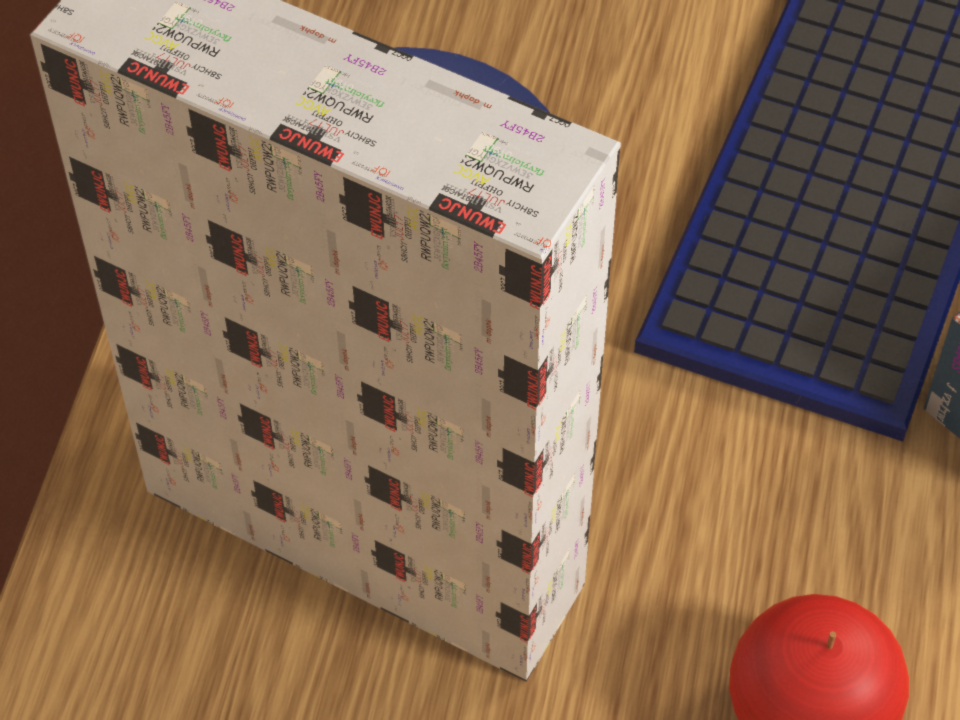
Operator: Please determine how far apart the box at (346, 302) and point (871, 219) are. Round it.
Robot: 37 centimetres
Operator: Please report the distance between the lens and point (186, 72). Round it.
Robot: 70 centimetres
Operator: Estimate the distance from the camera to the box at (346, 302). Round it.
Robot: 74 centimetres
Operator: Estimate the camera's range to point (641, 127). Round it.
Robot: 108 centimetres
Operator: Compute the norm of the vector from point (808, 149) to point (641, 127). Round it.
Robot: 9 centimetres
